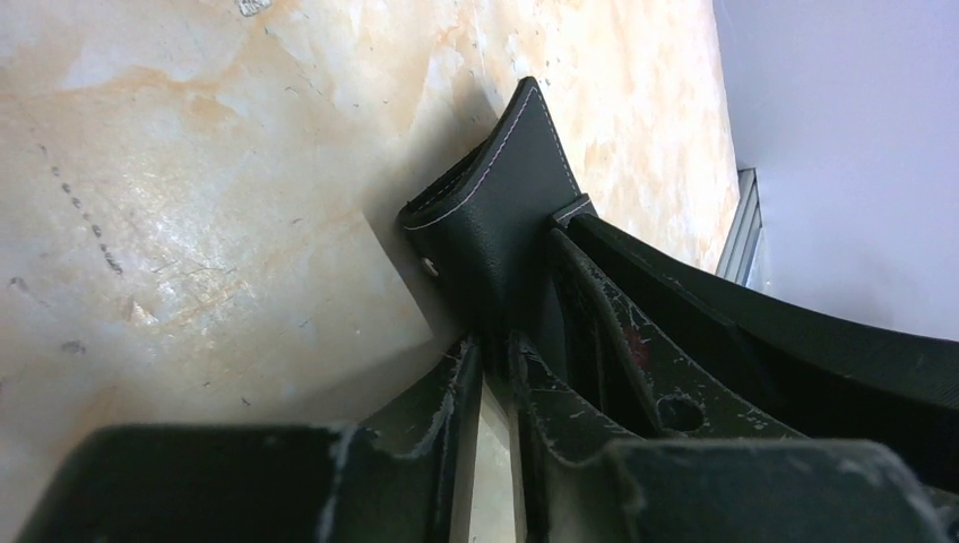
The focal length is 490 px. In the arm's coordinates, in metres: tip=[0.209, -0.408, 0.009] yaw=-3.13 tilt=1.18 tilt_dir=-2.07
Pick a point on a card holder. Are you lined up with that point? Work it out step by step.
Card holder: pixel (498, 204)
Spot straight below the gripper: (487, 334)
Gap right in the image ≈ -0.010 m (measured parallel to the ground, though from here the point appears right of the landing spot)
Gap up in the image ≈ 0.037 m
Image right, in the arm's axes = (cos(yaw), sin(yaw)) = (cos(-3.13), sin(-3.13)) = (-1.000, -0.012)
Image up, in the arm's axes = (-sin(yaw), cos(yaw)) = (0.012, -1.000)
Move = gap right * image right + gap up * image up = -0.010 * (-1.000, -0.012) + 0.037 * (0.012, -1.000) = (0.010, -0.037) m
Goal = tip + move = (0.209, -0.408) + (0.010, -0.037) = (0.219, -0.445) m
Distance to move = sqrt(0.010^2 + (-0.037)^2) = 0.038 m
Lined up (within 0.02 m)? 0.038 >= 0.02, so no
